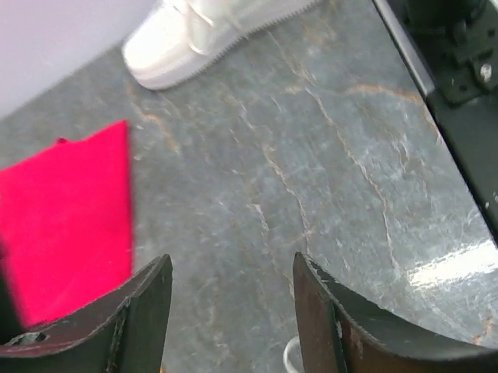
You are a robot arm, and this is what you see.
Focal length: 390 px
For the shoe at 209,11 to line up with the gripper, a person would need to move it in this view to the right.
Carrying the shoe at 209,11 to the red cloth at 63,211 means a horizontal move to the left in the frame.
In this shot, the vertical image direction of the shoe at 209,11 with respect to the red cloth at 63,211 is up.
